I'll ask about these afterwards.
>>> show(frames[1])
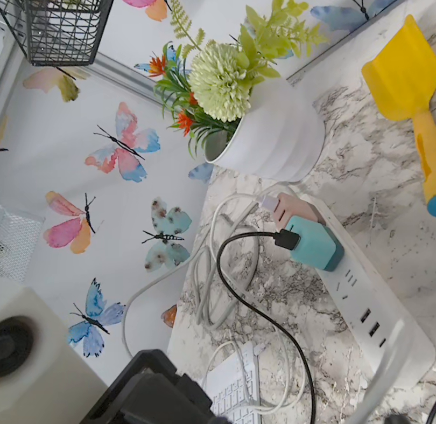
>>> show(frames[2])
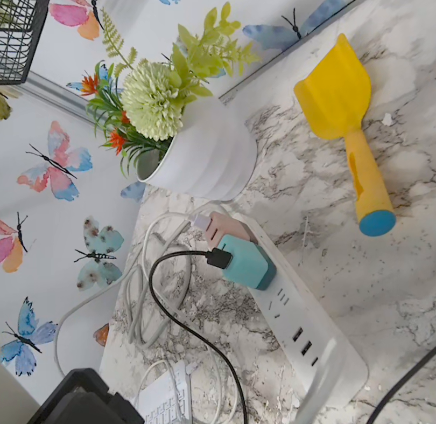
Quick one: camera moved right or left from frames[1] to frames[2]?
right
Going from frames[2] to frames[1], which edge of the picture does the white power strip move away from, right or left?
left
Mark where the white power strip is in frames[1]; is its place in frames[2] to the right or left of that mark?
left
